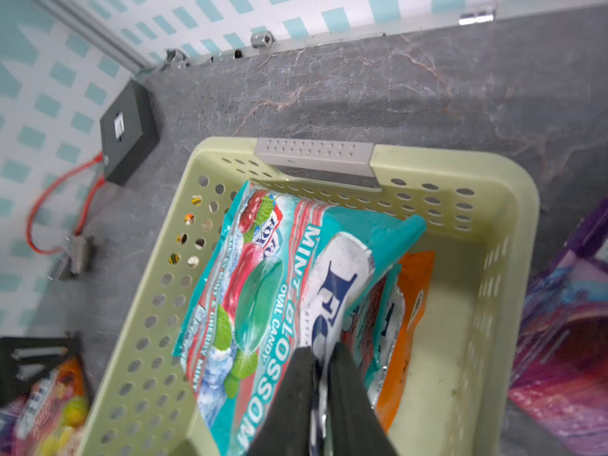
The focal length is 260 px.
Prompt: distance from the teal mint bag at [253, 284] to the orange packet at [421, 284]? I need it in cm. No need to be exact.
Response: 11cm

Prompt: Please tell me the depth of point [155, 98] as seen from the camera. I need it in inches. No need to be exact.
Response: 18in

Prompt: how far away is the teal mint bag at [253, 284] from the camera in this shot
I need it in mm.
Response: 145mm

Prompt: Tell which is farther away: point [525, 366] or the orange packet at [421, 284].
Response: the orange packet at [421, 284]

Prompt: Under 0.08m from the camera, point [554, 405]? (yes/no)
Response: no

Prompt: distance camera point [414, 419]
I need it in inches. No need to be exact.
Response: 6in

